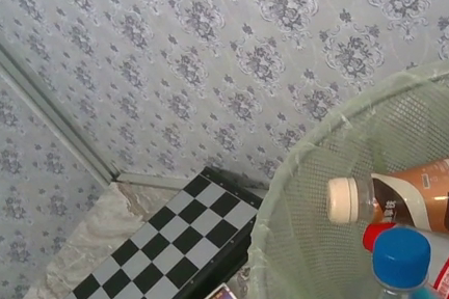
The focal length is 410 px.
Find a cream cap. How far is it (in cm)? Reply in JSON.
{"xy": [342, 189], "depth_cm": 27.6}
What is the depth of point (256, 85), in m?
0.53
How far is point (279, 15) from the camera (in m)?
0.43
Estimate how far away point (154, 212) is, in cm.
75.1
